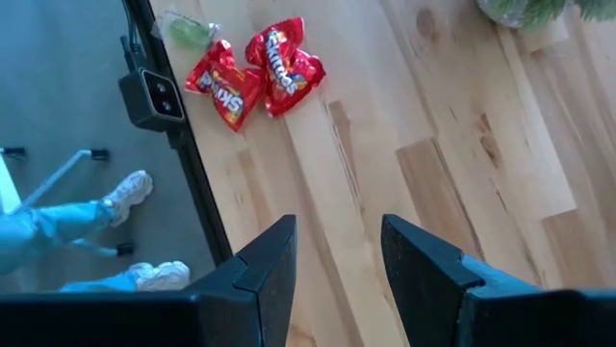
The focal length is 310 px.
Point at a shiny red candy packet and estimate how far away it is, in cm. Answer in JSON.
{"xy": [232, 85], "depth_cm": 28.9}
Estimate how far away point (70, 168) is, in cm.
124.4
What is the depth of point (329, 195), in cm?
30.1
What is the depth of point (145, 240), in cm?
120.5
